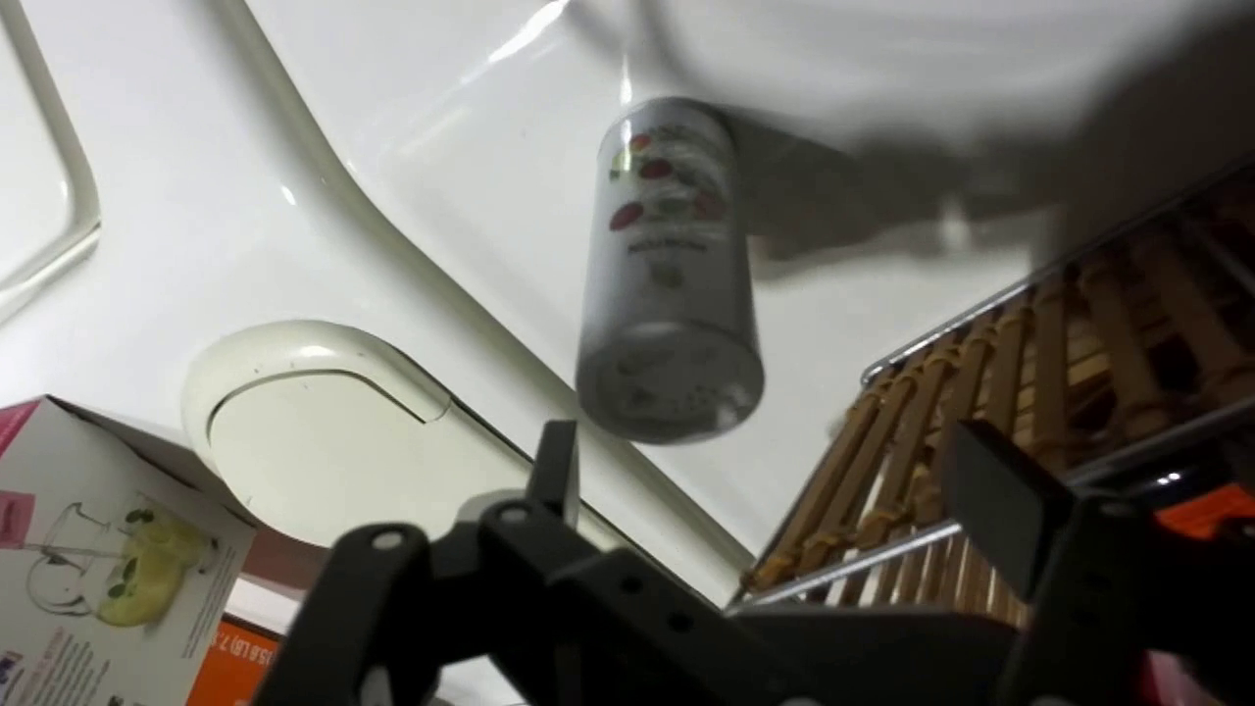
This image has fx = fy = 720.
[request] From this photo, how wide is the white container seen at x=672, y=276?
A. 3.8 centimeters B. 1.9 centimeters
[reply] A. 3.8 centimeters
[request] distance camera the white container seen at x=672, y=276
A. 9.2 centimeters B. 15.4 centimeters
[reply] B. 15.4 centimeters
